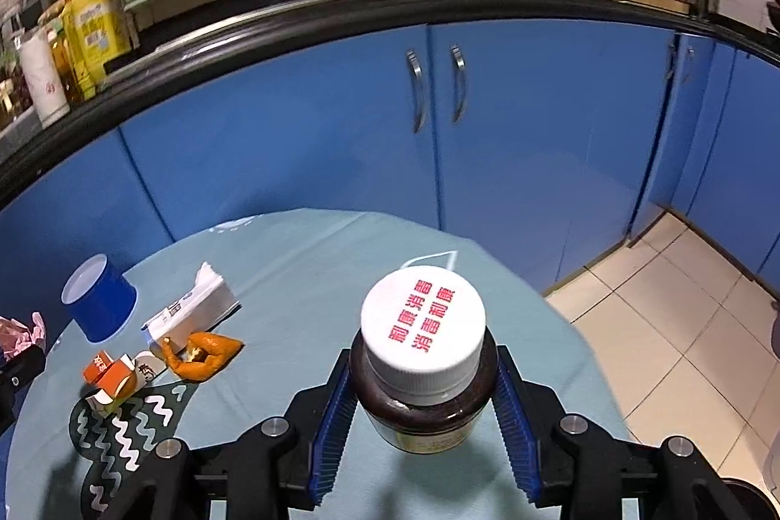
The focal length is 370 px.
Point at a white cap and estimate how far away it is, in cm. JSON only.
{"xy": [422, 316], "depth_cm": 8.3}
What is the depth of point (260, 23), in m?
0.311
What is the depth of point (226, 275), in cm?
31.1
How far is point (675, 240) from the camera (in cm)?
115.4
